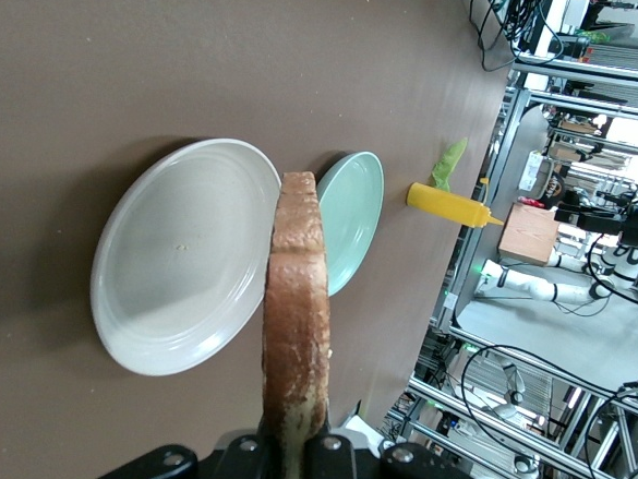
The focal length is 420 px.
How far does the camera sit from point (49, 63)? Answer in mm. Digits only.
225
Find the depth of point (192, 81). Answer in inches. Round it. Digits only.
12
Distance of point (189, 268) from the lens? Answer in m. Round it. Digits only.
0.36
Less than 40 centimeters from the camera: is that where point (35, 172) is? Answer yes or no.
yes
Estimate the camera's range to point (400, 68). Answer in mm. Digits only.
597
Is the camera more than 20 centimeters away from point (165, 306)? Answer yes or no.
yes
